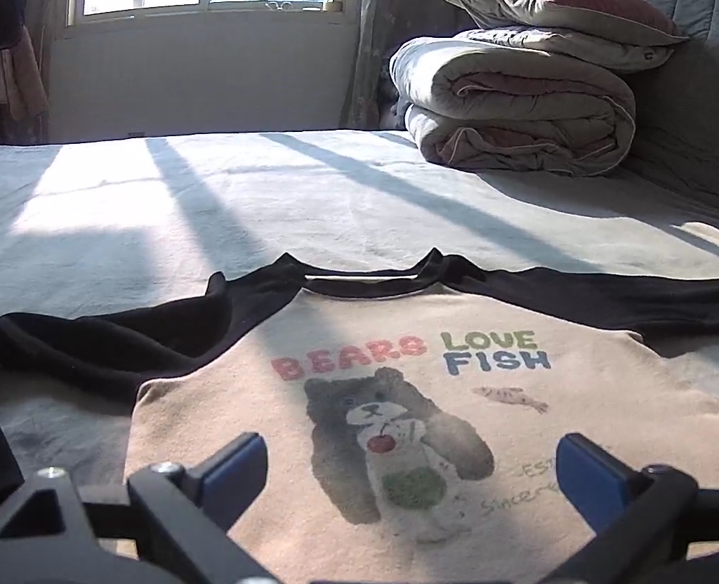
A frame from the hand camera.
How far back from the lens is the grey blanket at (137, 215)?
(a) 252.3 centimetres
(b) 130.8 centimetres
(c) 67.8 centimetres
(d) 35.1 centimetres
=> c
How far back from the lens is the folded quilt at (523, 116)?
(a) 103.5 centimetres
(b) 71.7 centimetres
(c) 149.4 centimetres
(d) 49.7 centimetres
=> a
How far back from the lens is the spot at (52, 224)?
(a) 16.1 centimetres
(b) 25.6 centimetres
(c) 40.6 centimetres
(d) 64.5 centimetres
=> d
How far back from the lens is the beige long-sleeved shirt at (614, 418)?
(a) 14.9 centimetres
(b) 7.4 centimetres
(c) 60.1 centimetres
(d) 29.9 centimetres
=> d
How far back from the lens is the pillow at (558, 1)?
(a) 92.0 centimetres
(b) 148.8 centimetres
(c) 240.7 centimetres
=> a
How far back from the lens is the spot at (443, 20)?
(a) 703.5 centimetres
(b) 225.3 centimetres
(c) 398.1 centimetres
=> b
